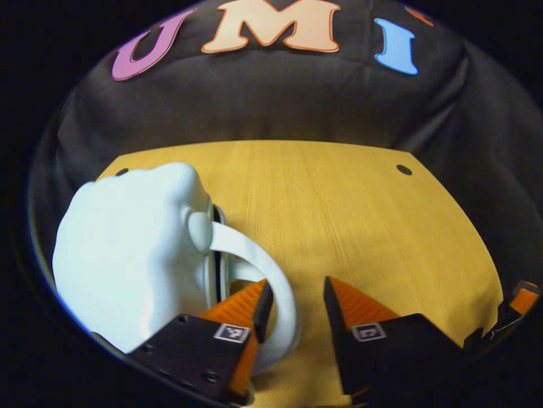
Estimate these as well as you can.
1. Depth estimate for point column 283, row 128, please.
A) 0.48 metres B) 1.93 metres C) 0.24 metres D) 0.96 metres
A)
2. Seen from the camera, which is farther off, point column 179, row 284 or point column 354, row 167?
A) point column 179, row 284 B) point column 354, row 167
B)
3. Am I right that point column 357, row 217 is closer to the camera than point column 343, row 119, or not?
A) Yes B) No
A)
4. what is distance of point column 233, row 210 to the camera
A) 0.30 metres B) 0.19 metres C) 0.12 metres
A)
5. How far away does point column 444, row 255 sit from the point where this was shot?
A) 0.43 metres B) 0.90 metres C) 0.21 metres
C)
